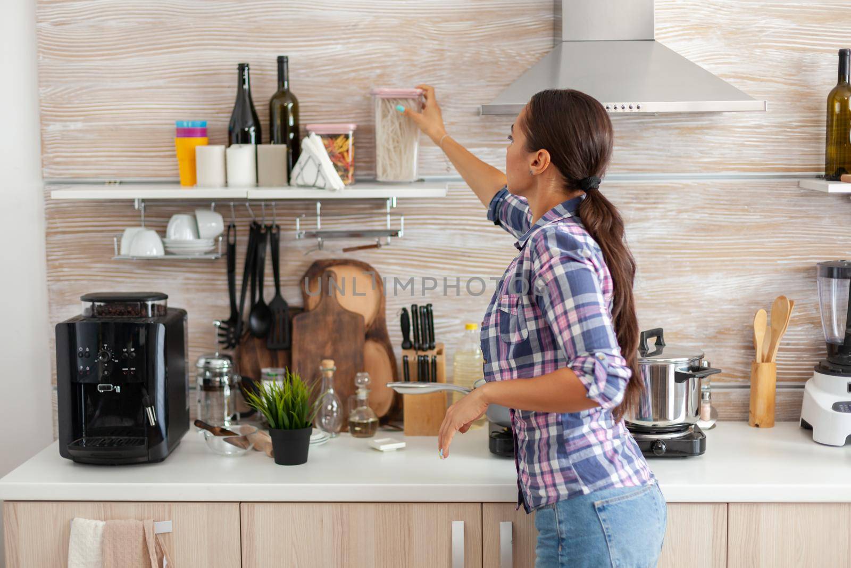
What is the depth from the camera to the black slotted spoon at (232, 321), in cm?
224.4
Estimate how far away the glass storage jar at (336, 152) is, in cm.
210.9
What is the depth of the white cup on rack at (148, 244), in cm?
212.7
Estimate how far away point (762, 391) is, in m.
2.21
